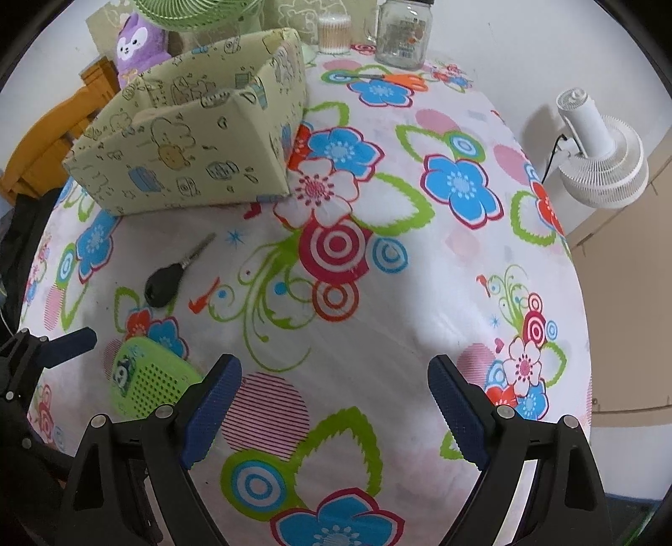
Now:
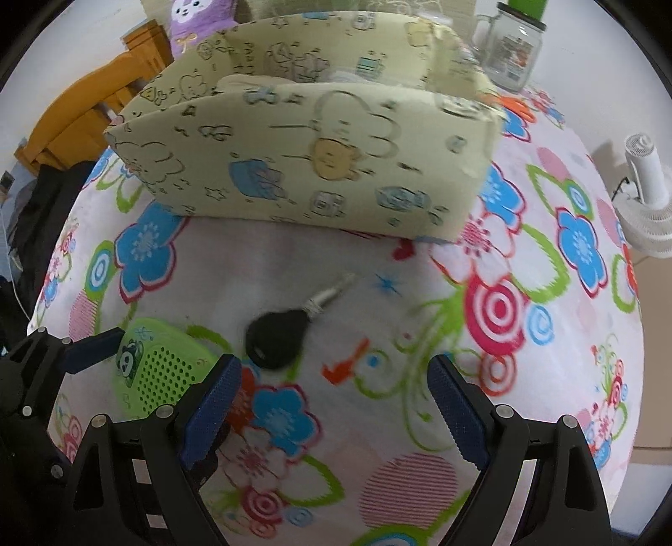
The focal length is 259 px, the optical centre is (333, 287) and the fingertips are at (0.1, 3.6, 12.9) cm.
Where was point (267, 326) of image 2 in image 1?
[157, 277]
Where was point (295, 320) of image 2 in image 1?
[174, 271]
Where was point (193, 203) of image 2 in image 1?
[120, 203]
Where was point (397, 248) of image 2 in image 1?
[248, 210]
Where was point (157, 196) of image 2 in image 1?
[100, 204]
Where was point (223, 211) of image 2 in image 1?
[138, 207]
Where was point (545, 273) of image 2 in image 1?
[398, 210]
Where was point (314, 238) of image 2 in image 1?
[193, 215]
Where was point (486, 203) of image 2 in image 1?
[336, 163]
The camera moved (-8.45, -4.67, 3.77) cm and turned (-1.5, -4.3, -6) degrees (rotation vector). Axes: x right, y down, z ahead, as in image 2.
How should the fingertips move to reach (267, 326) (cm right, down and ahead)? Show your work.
Match in image 1: (157, 277)
Lens distortion: too large to triangulate
Estimated depth ≈ 13.9 cm
Right of the camera ≈ -3.7 cm
Down from the camera ≈ 2.2 cm
From the fingertips = (right, down, depth) - fingertips = (-3.7, 2.2, 13.9) - (0.1, 3.6, 12.9) = (-3.8, -1.4, 1.0) cm
Between the fingers? maybe
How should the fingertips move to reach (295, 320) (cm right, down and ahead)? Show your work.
Match in image 1: (174, 271)
Lens distortion: too large to triangulate
Estimated depth ≈ 13.9 cm
Right of the camera = (x - centre x) · depth / focal length = (295 - 333) · 13.9 / 259 = -2.0 cm
Down from the camera = (y - centre y) · depth / focal length = (320 - 287) · 13.9 / 259 = 1.8 cm
From the fingertips = (right, down, depth) - fingertips = (-2.0, 1.8, 13.9) - (0.1, 3.6, 12.9) = (-2.1, -1.8, 1.0) cm
Between the fingers? maybe
